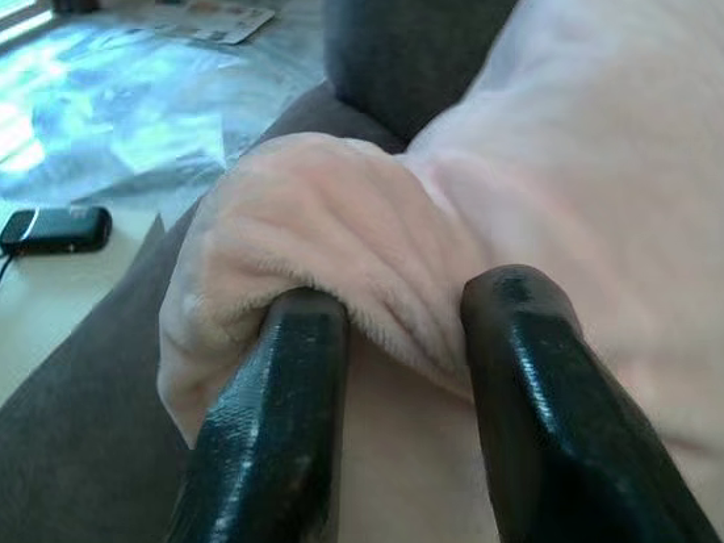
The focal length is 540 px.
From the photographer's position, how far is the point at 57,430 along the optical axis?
26.6 cm

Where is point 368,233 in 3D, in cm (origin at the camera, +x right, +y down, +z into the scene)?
(0.1, -0.7, 9.3)

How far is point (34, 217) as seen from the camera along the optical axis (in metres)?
0.69

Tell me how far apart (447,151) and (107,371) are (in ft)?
0.77

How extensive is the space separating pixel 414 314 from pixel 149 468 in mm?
216

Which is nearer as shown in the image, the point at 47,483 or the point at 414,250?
the point at 414,250

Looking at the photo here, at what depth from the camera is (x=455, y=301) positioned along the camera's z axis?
0.320ft

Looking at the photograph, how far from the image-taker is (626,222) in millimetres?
134

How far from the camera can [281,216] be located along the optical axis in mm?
90

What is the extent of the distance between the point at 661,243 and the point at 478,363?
0.266ft

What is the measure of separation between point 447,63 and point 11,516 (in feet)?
1.42

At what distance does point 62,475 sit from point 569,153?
10.07 inches

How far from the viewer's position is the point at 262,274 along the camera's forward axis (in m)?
0.09

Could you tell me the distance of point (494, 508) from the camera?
0.08 m

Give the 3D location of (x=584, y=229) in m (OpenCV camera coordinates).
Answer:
(0.054, -0.010, 0.127)

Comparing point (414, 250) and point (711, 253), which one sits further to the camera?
point (711, 253)

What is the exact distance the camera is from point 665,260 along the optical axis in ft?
0.43

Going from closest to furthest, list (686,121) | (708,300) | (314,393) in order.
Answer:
(314,393) → (708,300) → (686,121)

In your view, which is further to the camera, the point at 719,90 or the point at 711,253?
the point at 719,90

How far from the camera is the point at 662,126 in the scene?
162 millimetres

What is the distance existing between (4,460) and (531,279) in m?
0.28

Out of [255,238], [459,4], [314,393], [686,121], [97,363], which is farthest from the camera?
[459,4]

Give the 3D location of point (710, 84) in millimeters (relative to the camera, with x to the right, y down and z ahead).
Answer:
(125, -67, 185)
